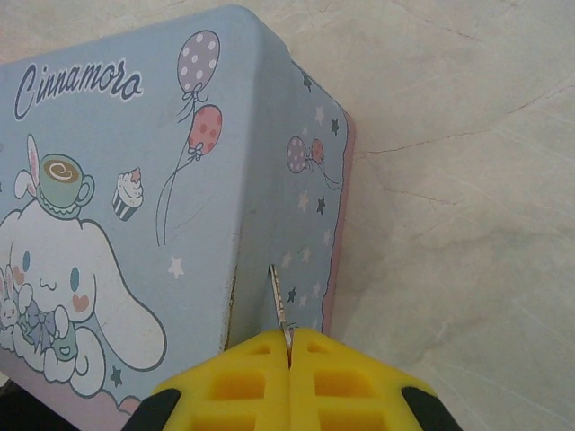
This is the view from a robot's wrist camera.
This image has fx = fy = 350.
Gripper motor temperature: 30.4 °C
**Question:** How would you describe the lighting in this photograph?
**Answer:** The lighting is soft and somewhat muted, without harsh glare.

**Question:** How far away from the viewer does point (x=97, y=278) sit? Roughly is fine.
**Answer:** 11 centimetres

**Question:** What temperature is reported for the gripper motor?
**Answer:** The gripper motor temperature is reported as 30.4 °C.

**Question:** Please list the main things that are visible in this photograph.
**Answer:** A decorated box, yellow gripper fingers, a thin metallic object and a marbled surface

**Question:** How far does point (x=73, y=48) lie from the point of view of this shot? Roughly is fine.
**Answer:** 12 centimetres

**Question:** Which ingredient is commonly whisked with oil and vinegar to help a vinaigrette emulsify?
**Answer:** Mustard

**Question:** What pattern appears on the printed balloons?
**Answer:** White polka dots

